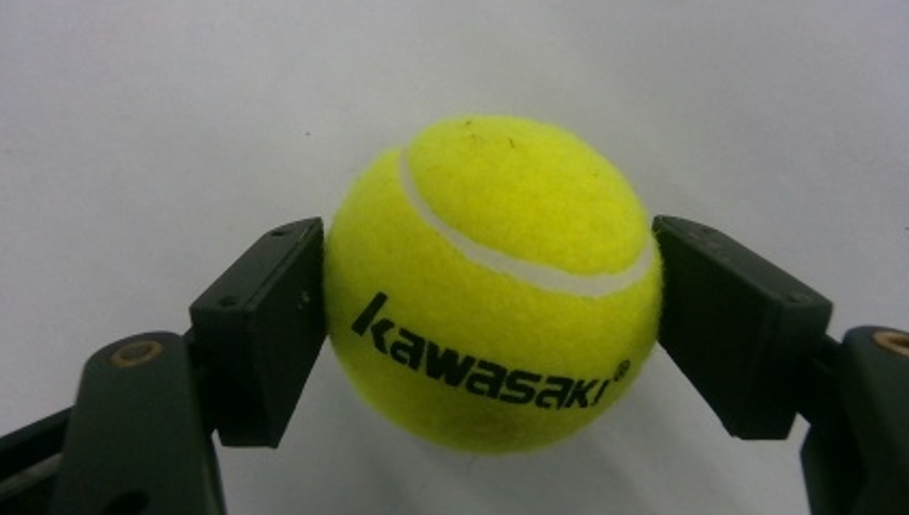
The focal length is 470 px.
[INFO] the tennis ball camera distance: 68 mm
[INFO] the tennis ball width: 58 mm
